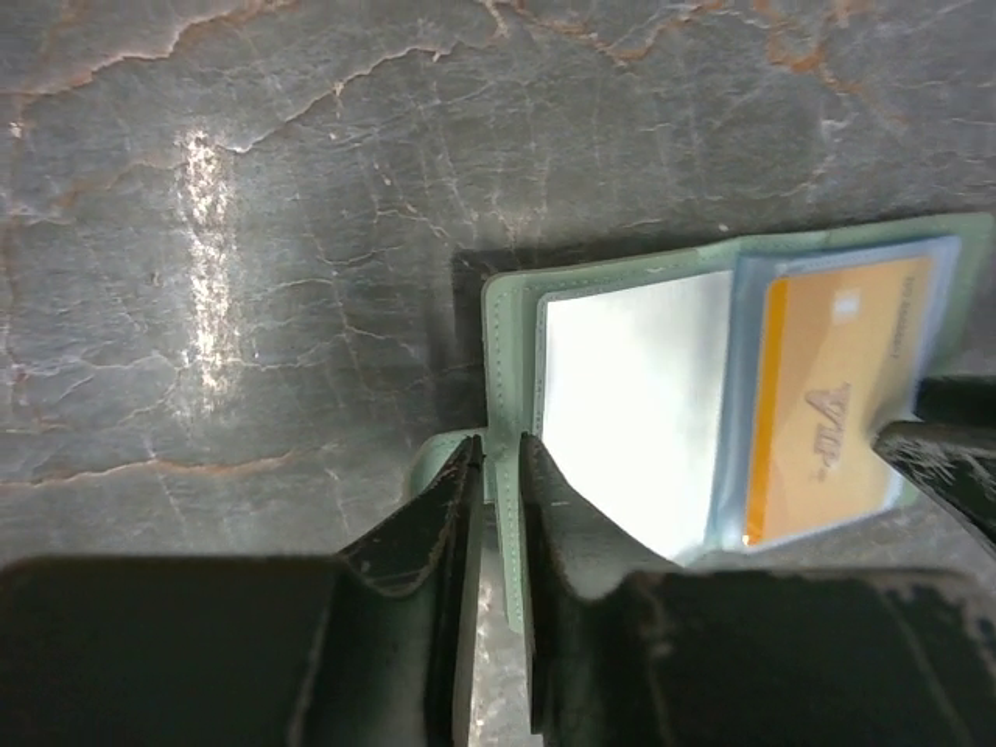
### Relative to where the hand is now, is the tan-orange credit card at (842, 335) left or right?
Right.

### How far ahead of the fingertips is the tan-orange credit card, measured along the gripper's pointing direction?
Roughly 3.8 cm.

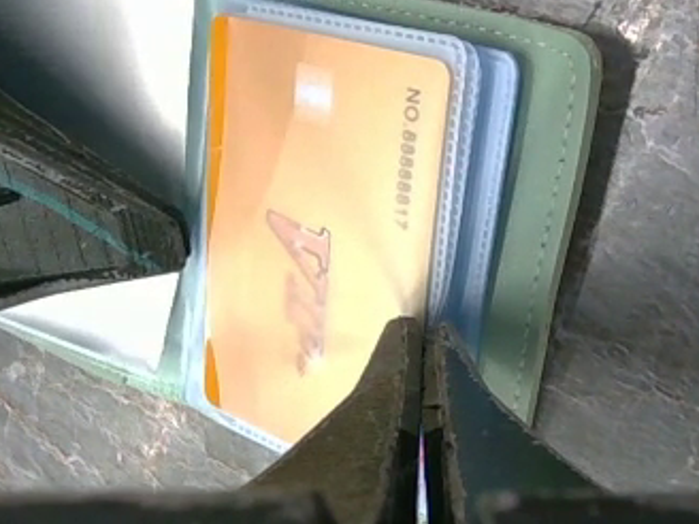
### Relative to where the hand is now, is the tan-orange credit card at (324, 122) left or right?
Left.

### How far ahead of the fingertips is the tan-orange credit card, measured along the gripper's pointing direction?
Roughly 3.1 cm.

